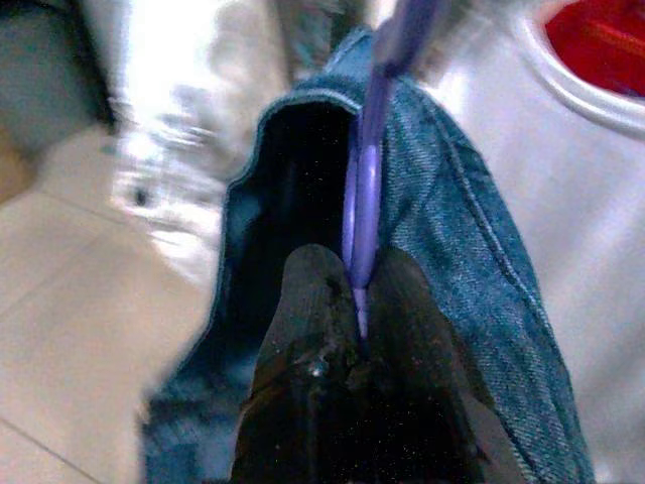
the point at (467, 287) z distance from camera:
103 millimeters.
the point at (408, 50) z distance from camera:
63 millimeters.
the point at (461, 162) z distance from camera:
111 millimeters.
the point at (308, 321) z distance from camera:
65 millimeters.
the point at (500, 247) z distance from camera:
105 millimeters.
the point at (396, 248) z distance from camera:
100 millimeters.
the point at (373, 180) camera range:
88 millimeters.
